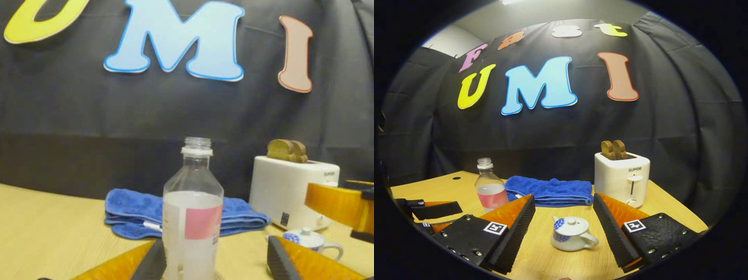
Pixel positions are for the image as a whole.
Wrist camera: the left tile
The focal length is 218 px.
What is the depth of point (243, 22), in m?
0.596
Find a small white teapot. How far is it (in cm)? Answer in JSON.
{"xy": [315, 240], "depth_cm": 24.3}
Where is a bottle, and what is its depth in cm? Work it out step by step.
Location: (192, 225)
Edge pixels: (162, 215), (221, 218)
Apparent size = √((221 - 162)² + (218 - 215)²) = 59 px
Real size ≈ 5.6 cm
Depth = focal length × real size / apparent size = 218 × 5.6 / 59 = 20.7 cm
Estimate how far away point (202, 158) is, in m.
0.201
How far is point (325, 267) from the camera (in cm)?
9.2
